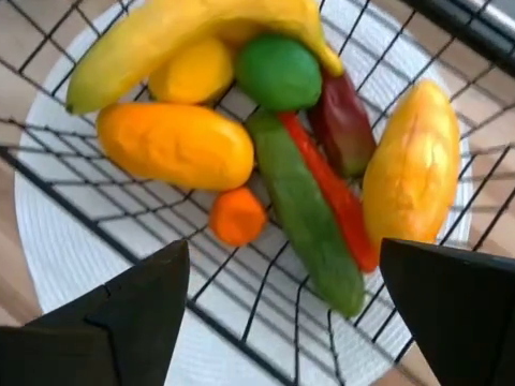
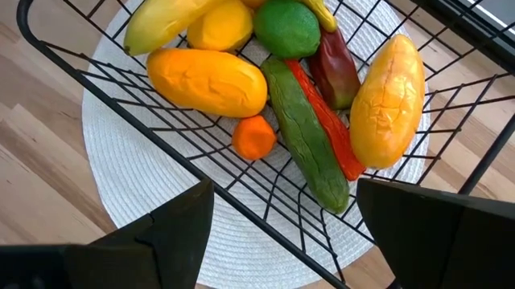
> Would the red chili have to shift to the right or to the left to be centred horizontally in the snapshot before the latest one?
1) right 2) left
2
